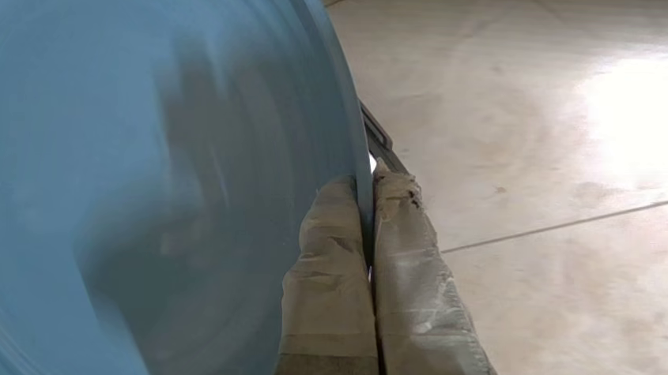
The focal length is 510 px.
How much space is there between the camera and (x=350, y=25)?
63.0 cm

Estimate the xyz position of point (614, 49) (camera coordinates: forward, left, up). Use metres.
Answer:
(0.554, -0.299, 0.147)

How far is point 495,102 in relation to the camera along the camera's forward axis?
1.953ft

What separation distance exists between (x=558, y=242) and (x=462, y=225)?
110 millimetres

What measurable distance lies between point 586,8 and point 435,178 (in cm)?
24.2

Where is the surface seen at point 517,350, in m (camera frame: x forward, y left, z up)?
(0.626, -0.228, -0.203)

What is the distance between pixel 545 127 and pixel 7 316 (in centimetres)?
55.2

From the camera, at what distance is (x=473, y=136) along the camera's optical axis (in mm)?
606

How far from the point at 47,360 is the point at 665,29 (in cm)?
61.6

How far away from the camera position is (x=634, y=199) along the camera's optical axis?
570mm

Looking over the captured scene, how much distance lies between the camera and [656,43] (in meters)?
0.542

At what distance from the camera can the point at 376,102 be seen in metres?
0.632

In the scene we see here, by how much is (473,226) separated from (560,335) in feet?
0.553

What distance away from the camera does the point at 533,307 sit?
2.018 ft

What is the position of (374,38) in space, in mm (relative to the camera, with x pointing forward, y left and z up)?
(624, -48, 179)

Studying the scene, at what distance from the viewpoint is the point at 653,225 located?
0.568 m

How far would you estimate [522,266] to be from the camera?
612 millimetres

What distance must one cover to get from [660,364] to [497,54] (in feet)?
1.336
